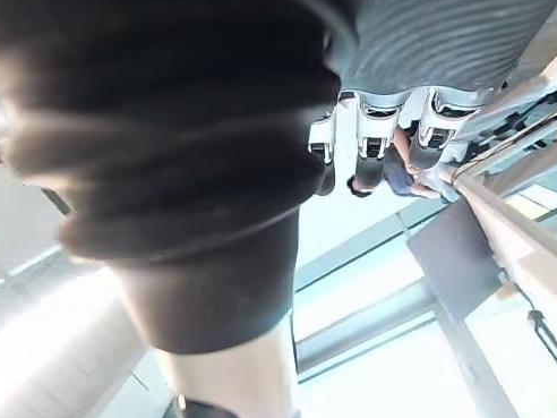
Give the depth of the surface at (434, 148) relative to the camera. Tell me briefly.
Somewhere near 17.8 cm.
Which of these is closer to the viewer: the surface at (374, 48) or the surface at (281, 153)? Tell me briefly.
Closer: the surface at (281, 153)
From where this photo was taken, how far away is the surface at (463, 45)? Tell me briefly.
Around 8.2 cm.
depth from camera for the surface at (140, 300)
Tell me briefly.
6.3 cm from the camera.
